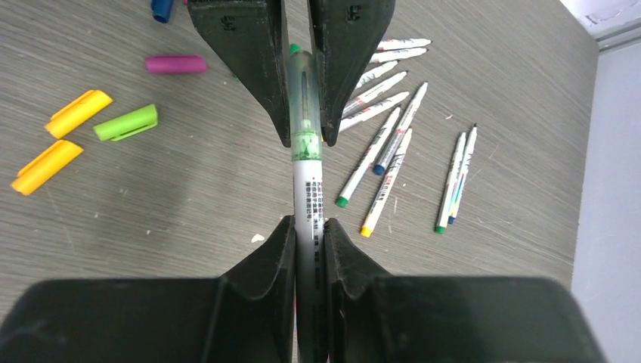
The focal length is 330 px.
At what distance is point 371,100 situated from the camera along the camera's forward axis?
1.081ft

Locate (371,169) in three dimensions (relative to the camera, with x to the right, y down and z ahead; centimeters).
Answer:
(5.6, -1.7, 33.4)

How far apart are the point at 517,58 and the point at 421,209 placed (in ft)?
0.957

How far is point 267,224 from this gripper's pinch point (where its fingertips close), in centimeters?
13.7

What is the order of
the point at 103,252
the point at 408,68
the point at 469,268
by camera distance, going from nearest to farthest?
the point at 103,252 < the point at 408,68 < the point at 469,268

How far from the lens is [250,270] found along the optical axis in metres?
0.085

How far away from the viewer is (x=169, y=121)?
0.811 ft

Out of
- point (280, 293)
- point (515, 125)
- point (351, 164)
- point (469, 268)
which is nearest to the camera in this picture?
point (280, 293)

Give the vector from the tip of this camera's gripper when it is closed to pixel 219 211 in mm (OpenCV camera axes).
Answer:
(-75, 2, 112)

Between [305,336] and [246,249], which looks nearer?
[305,336]

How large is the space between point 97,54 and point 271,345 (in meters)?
0.252

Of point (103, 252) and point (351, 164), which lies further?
point (351, 164)

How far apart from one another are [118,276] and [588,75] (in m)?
0.751

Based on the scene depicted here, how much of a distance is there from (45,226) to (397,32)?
1.190 ft

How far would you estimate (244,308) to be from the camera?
0.043m

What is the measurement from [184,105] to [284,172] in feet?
0.319

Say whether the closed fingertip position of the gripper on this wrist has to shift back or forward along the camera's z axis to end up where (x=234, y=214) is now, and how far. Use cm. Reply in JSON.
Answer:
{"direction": "forward", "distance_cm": 11.7}

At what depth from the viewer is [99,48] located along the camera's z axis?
8.97 inches

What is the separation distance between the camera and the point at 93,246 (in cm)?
22.1

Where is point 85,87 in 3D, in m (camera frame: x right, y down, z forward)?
(-0.160, -0.068, 0.223)

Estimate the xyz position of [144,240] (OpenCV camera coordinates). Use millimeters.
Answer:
(-124, 40, 235)

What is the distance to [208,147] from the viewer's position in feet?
0.853

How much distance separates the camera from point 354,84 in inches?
4.67

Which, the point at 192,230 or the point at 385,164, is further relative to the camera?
the point at 385,164

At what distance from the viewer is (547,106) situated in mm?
499

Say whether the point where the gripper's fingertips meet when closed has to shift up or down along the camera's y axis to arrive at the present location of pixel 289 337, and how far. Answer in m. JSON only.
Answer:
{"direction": "down", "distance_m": 0.025}

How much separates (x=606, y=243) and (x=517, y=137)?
0.228m
